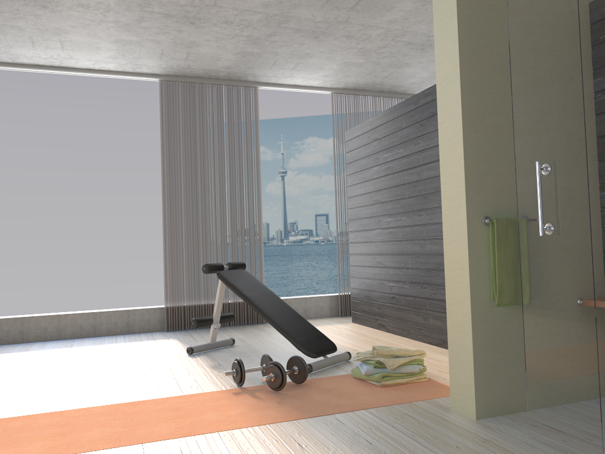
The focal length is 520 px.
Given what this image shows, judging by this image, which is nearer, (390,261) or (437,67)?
(437,67)

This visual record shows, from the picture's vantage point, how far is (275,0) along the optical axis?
406cm

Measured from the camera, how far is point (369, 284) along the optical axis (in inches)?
213

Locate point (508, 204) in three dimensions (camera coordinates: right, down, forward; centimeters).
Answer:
(104, -11, 264)

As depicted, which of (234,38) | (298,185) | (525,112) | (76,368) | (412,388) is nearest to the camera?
(525,112)

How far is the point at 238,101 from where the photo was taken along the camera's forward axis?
599 centimetres

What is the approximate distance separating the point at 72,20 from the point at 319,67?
8.02 feet

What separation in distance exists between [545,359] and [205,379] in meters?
2.18

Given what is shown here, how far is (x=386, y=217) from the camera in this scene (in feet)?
16.6

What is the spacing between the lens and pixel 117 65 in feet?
17.5

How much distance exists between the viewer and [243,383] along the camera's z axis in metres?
3.24

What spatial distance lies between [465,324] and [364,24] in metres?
3.00

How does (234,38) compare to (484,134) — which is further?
(234,38)

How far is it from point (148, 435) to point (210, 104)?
4.21 metres

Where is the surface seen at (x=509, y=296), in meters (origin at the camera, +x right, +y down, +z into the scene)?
(1.00, 0.34, 2.53)

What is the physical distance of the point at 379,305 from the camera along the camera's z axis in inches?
207

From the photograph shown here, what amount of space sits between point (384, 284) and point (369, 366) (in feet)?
6.41

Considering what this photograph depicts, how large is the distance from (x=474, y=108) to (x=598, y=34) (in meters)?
0.75

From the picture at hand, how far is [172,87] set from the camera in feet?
18.9

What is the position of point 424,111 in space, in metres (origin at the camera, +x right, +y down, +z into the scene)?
(1.03, -0.97, 4.42)

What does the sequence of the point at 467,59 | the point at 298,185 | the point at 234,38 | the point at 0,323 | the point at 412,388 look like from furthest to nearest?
the point at 298,185 > the point at 0,323 > the point at 234,38 > the point at 412,388 > the point at 467,59

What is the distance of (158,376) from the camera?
11.8 ft

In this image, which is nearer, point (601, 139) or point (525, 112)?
point (601, 139)
